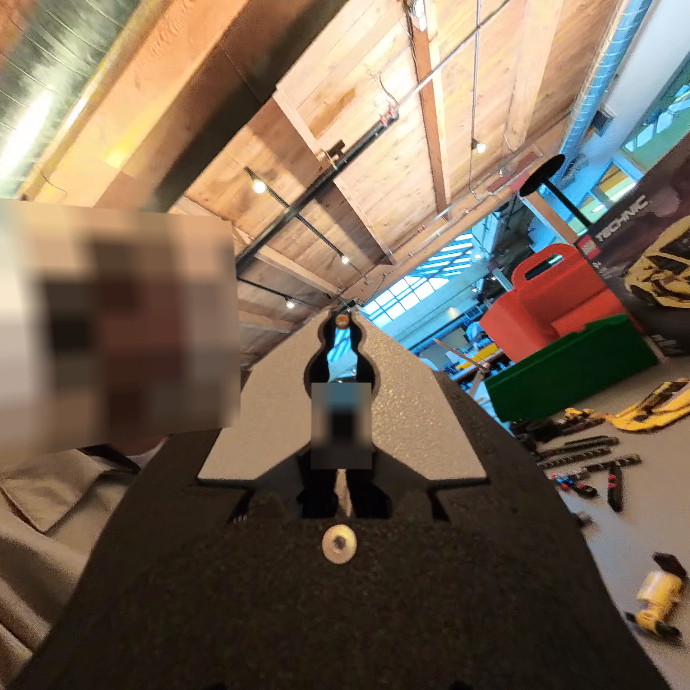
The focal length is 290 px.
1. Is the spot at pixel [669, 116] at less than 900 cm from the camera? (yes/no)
yes
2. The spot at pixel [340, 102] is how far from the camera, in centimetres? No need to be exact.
266 cm
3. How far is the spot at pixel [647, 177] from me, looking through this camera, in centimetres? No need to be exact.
38 cm
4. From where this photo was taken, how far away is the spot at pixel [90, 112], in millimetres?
1464 mm
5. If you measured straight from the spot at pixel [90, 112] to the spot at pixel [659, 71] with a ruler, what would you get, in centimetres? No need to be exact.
566 cm
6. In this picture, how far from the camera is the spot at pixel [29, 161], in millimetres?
1386 mm
